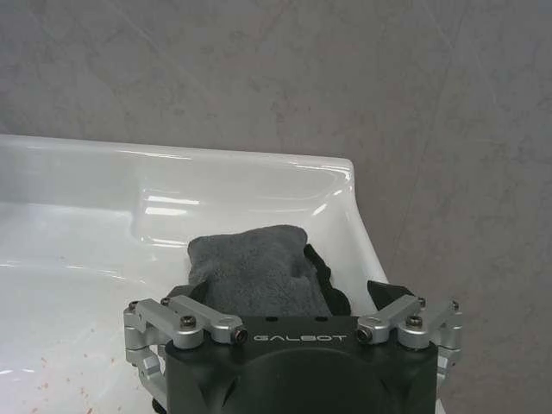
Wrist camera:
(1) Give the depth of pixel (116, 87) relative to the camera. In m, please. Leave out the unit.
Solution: 0.33
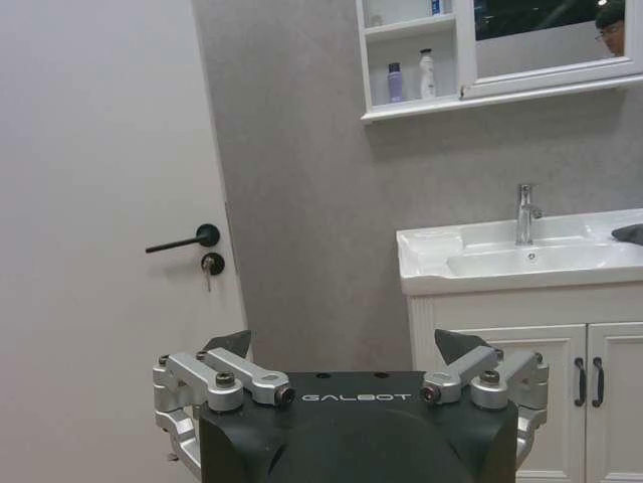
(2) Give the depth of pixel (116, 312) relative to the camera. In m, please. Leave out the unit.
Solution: 0.87
